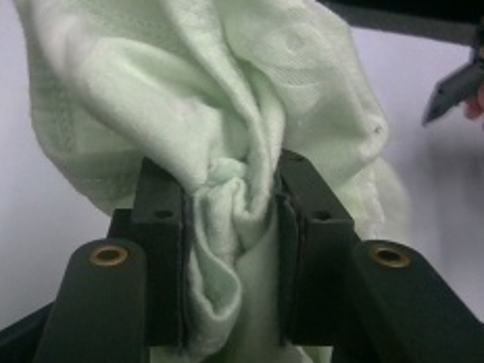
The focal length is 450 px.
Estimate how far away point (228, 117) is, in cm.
10.3
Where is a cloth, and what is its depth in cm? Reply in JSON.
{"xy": [197, 130], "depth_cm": 9.7}
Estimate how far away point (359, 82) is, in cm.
11.3
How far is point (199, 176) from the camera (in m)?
0.095
